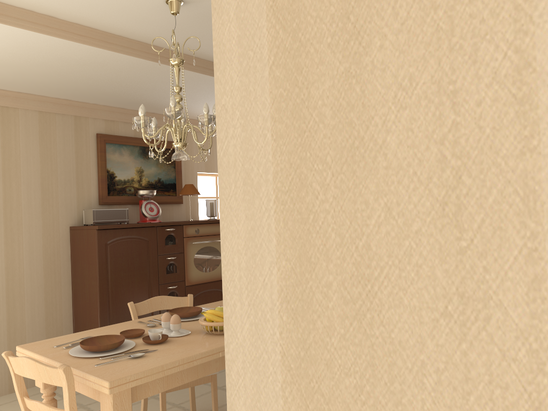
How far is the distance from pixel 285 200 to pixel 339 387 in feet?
0.37

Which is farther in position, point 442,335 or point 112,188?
point 112,188

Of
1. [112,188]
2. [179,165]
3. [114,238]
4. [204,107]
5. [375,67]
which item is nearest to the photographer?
[375,67]

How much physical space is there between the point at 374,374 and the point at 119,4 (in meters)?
2.86

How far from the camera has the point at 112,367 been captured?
1.98 m

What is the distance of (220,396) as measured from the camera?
3657 millimetres

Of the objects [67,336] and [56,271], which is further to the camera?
[56,271]

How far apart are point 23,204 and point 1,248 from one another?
0.40 meters

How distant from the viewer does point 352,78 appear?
259 mm

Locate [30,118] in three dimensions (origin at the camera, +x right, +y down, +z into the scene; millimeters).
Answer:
(-2106, -756, 4101)

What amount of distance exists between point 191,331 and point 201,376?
315 mm

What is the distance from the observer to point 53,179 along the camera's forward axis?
13.9 feet

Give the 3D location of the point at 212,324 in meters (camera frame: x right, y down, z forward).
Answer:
(-0.31, 0.60, 2.41)

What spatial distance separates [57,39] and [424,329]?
3.17m

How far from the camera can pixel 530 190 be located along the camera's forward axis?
0.20 metres

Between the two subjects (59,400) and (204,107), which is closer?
(204,107)

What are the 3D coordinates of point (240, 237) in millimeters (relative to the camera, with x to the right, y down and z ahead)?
(-23, 22, 319)

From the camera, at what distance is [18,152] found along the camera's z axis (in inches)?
158

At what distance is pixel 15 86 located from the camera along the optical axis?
383cm

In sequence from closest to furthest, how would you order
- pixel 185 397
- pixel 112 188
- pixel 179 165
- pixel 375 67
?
1. pixel 375 67
2. pixel 185 397
3. pixel 112 188
4. pixel 179 165

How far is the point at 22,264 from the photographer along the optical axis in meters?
4.00

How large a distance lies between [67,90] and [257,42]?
4182mm

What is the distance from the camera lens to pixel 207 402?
139 inches
